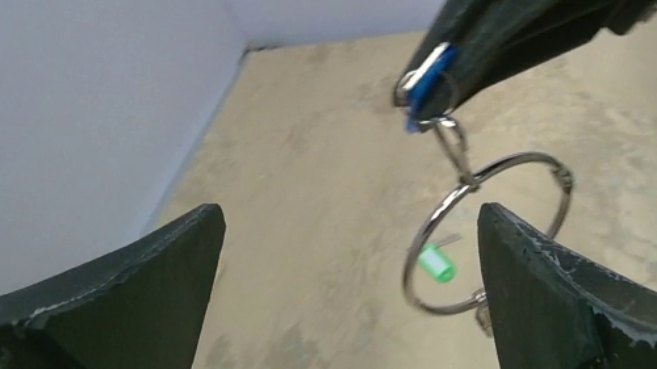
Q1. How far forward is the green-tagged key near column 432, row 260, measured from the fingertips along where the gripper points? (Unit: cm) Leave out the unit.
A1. 17.6

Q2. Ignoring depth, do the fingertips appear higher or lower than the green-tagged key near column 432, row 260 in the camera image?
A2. higher

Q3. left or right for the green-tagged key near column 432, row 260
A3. right

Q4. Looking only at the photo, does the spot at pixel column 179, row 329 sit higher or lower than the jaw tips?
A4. lower

